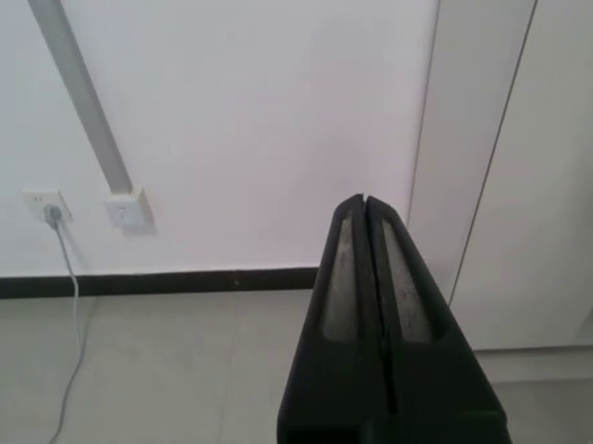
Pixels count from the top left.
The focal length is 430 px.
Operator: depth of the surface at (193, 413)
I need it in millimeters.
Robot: 736 mm
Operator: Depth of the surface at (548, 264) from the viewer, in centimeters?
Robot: 53.0 cm
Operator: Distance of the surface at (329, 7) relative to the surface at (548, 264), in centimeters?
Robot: 44.3 cm
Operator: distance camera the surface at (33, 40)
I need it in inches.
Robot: 23.2 in
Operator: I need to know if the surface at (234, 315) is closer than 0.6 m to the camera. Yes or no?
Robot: No
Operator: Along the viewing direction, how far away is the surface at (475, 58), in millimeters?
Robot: 436 mm
